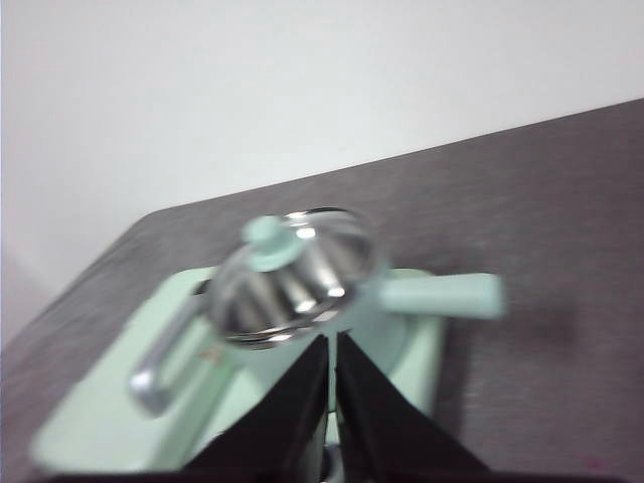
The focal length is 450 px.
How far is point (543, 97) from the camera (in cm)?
66.3
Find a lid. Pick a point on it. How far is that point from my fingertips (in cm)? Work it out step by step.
Where the fingertips would meet: at (333, 349), depth ≈ 12.3 cm
Lid: at (303, 262), depth ≈ 35.5 cm
Ahead = object depth - fingertip depth = 35.5 - 12.3 = 23.2 cm
Right of the fingertips ≈ -2.2 cm
Down from the fingertips ≈ -1.2 cm
Straight-line distance = √(ahead² + right² + down²) = √(23.2² + (-2.2)² + (-1.2)²) = 23.3 cm
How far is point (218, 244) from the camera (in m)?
0.811
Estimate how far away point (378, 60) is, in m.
0.713
